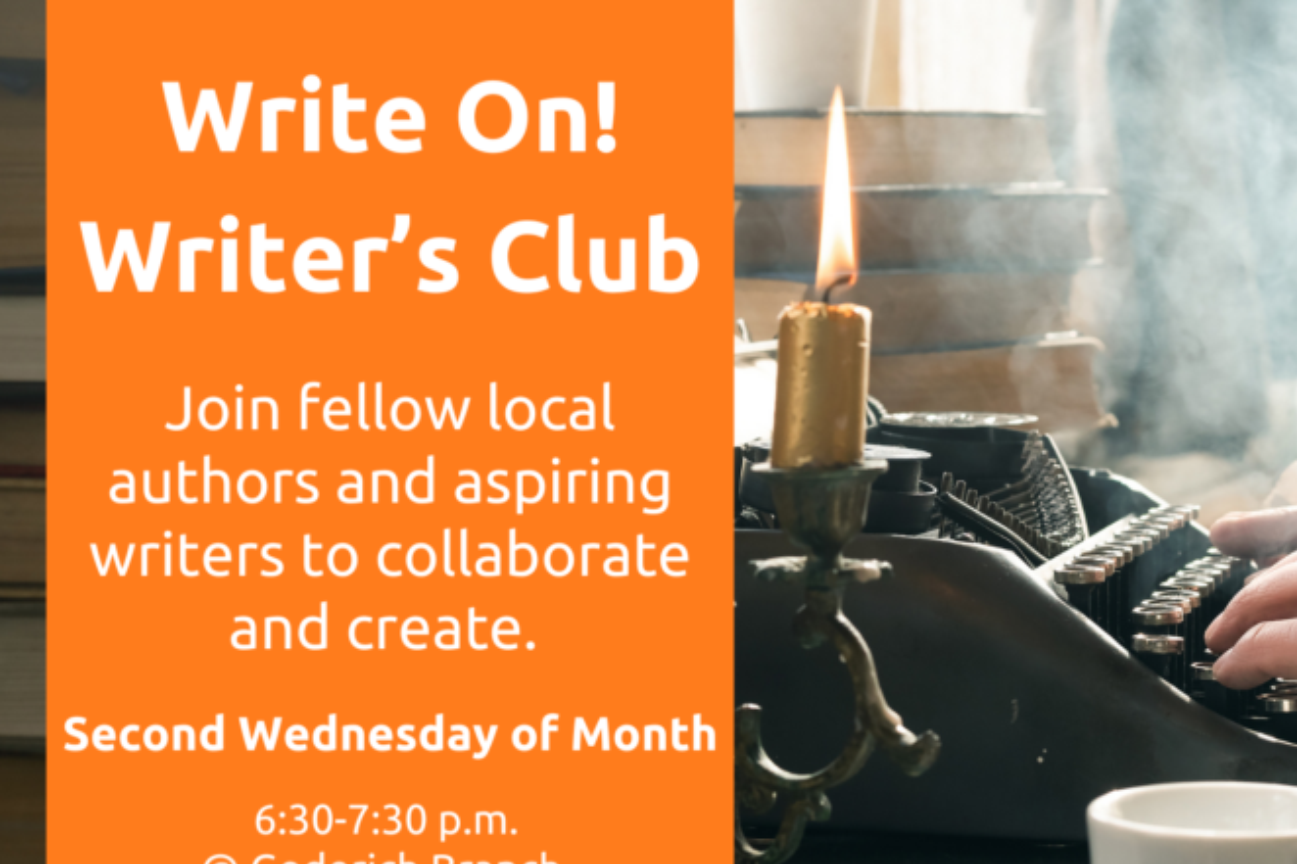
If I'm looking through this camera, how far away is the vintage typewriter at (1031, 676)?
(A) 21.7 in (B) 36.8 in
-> (B) 36.8 in
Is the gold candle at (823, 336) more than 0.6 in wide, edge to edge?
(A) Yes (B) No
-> (A) Yes
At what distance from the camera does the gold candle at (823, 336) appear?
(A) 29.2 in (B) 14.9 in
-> (A) 29.2 in
